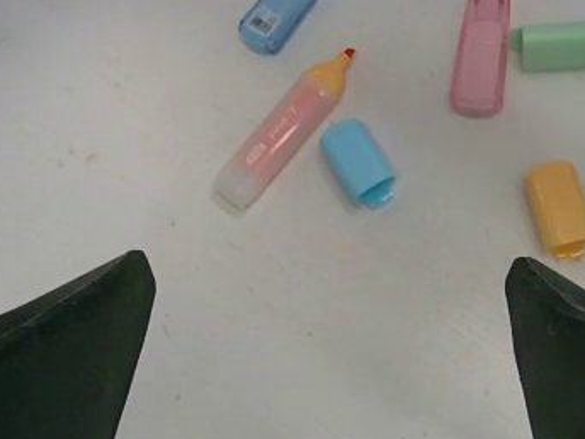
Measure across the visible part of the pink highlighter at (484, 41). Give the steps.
True span ~ 2.4 cm
Opposite edges: (460, 39), (507, 43)
Span in pixels = sqrt((507 - 460)**2 + (43 - 39)**2) = 47 px
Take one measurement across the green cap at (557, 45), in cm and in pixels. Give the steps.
True span ~ 2.3 cm
Opposite edges: (557, 24), (557, 70)
Span in pixels = 70 - 24 = 46 px
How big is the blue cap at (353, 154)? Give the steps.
True span ~ 4.7 cm
Opposite edges: (336, 125), (384, 205)
Span in pixels = sqrt((384 - 336)**2 + (205 - 125)**2) = 93 px
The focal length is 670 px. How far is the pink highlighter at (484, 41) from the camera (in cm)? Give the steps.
Depth = focal length * true span / span in pixels = 670 * 2.4 / 47 = 34.2 cm
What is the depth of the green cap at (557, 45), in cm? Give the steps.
Depth = focal length * true span / span in pixels = 670 * 2.3 / 46 = 33.5 cm
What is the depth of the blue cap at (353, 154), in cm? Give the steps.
Depth = focal length * true span / span in pixels = 670 * 4.7 / 93 = 33.9 cm
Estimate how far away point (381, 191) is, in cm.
33.4
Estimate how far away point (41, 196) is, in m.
0.373
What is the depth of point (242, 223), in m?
0.346
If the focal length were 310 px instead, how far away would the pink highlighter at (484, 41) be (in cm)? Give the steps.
Depth = focal length * true span / span in pixels = 310 * 2.4 / 47 = 15.8 cm
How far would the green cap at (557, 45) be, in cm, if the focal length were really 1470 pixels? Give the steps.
Depth = focal length * true span / span in pixels = 1470 * 2.3 / 46 = 73.5 cm
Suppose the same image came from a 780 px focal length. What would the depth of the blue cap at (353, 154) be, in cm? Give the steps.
Depth = focal length * true span / span in pixels = 780 * 4.7 / 93 = 39.4 cm
